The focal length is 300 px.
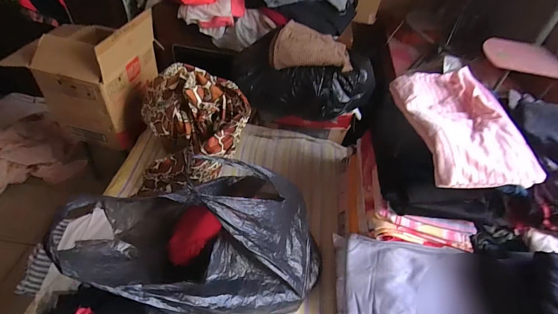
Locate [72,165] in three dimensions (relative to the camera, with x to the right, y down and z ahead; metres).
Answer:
(-1.064, 0.042, 1.567)

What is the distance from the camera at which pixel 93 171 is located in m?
1.47

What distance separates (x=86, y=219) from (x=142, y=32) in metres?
0.65

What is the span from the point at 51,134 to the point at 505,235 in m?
1.91

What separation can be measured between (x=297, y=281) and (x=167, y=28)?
1.29 meters

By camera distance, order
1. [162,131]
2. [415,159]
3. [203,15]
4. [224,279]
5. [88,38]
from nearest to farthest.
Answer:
[224,279], [415,159], [162,131], [88,38], [203,15]

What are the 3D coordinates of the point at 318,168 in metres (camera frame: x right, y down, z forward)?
(0.145, 0.043, 1.125)

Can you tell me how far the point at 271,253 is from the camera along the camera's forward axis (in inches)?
26.02

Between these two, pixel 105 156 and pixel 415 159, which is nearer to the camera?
pixel 415 159

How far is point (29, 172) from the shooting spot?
1473 millimetres

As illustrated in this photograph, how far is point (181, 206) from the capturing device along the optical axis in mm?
790

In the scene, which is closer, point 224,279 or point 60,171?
point 224,279

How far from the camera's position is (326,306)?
2.594 ft

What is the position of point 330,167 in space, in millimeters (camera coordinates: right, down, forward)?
(191, 40, 1136)

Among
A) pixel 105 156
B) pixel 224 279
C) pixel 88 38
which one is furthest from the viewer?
pixel 105 156

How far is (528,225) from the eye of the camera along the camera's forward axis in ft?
2.34

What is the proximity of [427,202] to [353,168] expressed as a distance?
1.063 feet

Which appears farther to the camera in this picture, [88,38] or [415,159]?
[88,38]

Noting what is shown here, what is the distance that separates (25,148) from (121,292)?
56.07 inches

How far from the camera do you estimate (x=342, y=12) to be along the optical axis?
1.23 meters

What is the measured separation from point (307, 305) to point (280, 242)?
0.23m

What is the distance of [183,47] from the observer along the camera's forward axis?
150.0 cm

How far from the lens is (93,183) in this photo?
4.788ft
